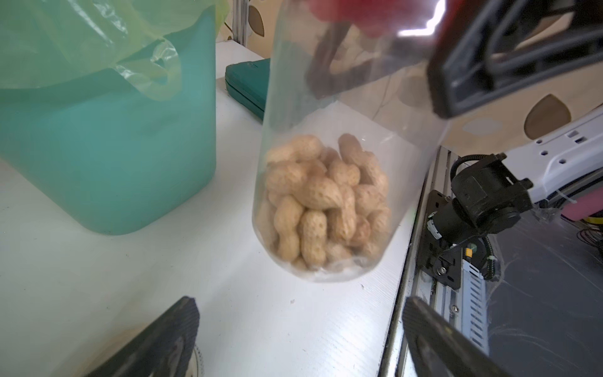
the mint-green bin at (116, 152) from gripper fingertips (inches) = 7.8
